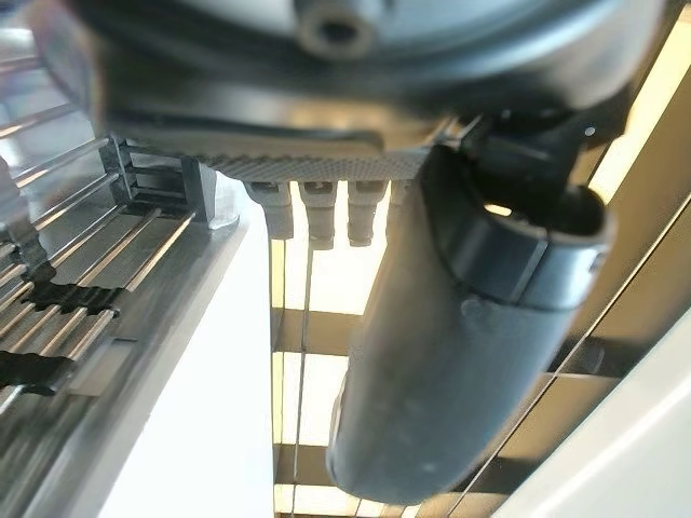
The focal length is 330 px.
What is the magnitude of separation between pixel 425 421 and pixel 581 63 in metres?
0.068

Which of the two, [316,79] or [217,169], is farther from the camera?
[217,169]

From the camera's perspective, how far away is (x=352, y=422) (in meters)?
0.088

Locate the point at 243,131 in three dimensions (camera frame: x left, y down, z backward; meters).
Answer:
(0.019, -0.024, -0.054)

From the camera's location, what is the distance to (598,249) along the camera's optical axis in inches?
1.94

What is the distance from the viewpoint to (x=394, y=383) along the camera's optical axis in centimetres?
6.8

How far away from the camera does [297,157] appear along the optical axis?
0.068 meters

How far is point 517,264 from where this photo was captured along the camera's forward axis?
0.160 feet

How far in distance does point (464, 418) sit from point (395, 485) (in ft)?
0.128

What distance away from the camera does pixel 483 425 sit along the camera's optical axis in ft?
0.226

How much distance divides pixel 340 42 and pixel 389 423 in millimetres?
72

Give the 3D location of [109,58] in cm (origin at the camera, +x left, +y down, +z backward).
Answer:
(3.4, -2.9, -4.4)

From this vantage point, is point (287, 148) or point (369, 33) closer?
point (369, 33)

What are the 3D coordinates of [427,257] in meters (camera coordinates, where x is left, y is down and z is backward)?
(-0.011, -0.003, -0.055)

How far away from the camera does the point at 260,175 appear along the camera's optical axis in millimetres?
79

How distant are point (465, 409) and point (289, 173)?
65 millimetres

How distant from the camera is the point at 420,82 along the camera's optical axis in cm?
4.6

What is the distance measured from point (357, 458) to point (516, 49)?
0.097m

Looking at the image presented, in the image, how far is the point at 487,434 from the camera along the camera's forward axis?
7.1 centimetres

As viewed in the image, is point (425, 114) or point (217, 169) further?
point (217, 169)

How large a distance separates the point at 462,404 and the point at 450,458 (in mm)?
27
